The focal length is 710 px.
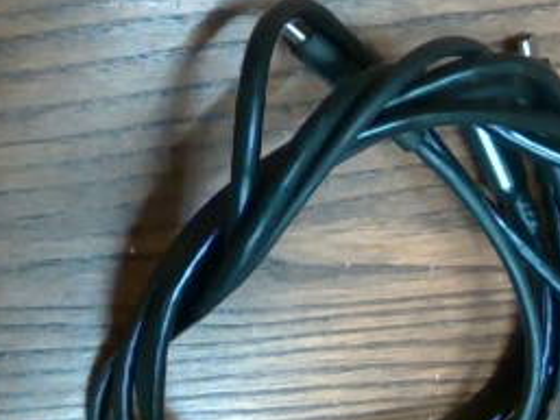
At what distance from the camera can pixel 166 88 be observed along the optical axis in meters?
0.152

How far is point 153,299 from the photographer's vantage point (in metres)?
0.150

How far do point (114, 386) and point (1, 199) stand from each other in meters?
0.051

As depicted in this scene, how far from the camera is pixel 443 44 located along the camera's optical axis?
136mm

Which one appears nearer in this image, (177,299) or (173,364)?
(177,299)

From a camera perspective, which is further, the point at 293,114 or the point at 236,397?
the point at 236,397

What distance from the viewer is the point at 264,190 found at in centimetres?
13.1

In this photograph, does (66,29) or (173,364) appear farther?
(173,364)

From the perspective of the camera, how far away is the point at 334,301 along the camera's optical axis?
0.185 m

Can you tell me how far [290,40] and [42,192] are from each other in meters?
0.063

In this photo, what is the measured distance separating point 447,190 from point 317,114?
6.5cm

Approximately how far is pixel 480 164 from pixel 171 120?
0.078 metres

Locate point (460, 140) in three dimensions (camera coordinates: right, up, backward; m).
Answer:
(0.044, 0.017, -0.178)

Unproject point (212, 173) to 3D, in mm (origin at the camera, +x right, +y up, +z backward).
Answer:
(-16, 9, -162)

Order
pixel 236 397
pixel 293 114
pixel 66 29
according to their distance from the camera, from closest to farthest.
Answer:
pixel 66 29 → pixel 293 114 → pixel 236 397

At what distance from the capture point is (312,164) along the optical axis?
0.131 meters

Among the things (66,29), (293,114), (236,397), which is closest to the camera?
(66,29)

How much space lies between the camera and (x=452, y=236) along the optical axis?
0.618 ft

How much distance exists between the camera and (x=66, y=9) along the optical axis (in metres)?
0.140

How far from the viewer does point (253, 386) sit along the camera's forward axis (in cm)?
18.8

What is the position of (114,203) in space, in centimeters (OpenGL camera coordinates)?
(-3.8, 0.2, -15.8)

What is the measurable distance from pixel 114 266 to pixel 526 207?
102mm

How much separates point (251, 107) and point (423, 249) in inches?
2.98
